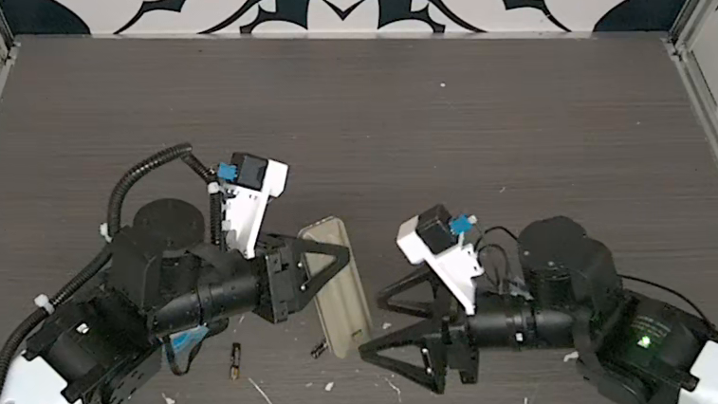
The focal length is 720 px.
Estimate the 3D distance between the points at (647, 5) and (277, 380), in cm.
87.2
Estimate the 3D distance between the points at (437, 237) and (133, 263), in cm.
25.5
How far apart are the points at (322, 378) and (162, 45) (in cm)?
62.9
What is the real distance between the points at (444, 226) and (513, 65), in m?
0.68
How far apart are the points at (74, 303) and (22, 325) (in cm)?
4.3
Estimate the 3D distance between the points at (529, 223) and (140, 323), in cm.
32.6
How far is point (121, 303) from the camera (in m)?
0.57
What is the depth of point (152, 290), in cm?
55.5
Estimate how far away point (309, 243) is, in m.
0.66
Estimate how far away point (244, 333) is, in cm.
90.8
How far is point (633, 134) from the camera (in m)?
1.13
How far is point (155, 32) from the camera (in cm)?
126.8
